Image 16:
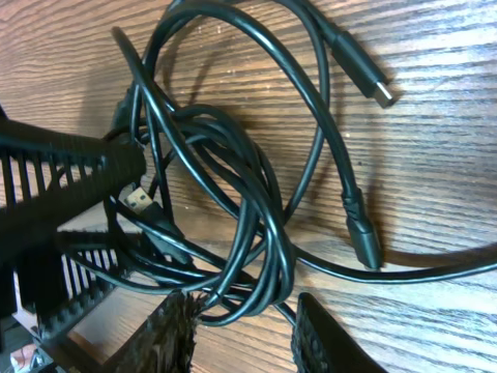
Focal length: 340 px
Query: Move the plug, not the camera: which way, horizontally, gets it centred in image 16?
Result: left
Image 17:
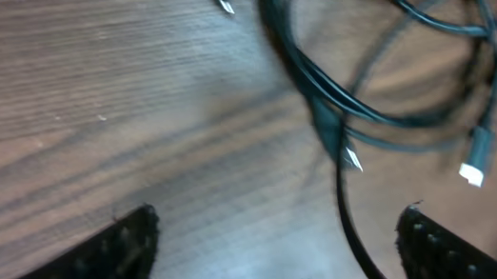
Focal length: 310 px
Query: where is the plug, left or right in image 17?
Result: right
